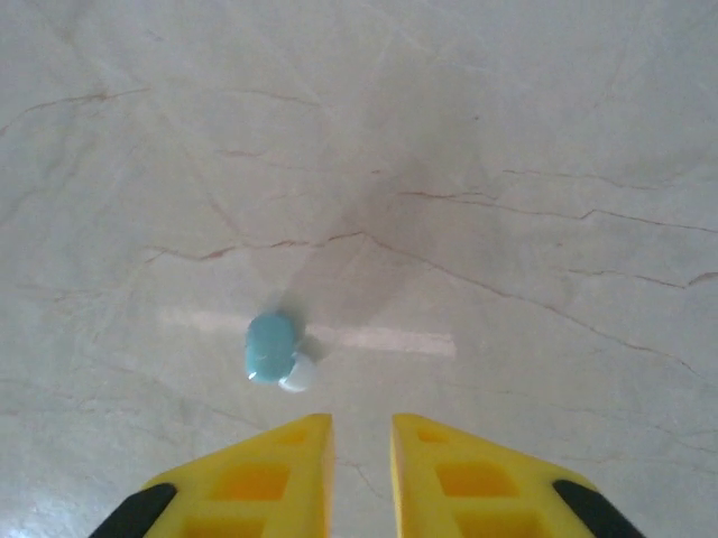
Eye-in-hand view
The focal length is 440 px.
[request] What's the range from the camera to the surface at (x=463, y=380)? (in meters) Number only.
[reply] 0.139
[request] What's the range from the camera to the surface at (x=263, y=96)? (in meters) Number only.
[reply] 0.117
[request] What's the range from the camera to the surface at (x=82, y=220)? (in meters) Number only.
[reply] 0.138
